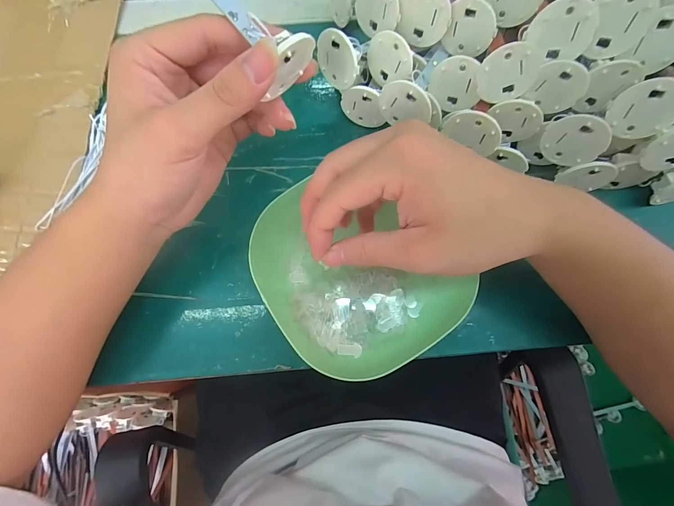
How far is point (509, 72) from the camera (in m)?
0.21
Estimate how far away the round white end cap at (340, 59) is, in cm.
23.7
